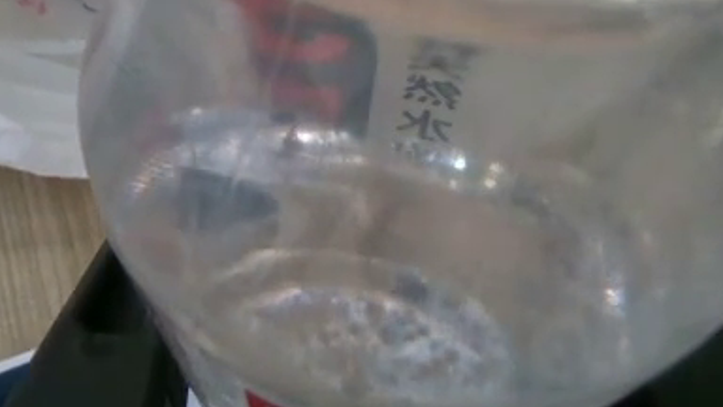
[INFO] 3D dist point 12,262 to point 6,100: 7.3 cm
[INFO] depth reading for point 27,112: 26.0 cm
[INFO] point 55,138 distance to camera: 23.2 cm
[INFO] depth to point 23,200: 25.7 cm
[INFO] point 6,100 depth value: 25.5 cm
[INFO] lens-to-point 48,240 distance: 25.7 cm
[INFO] range to point 64,251: 26.1 cm
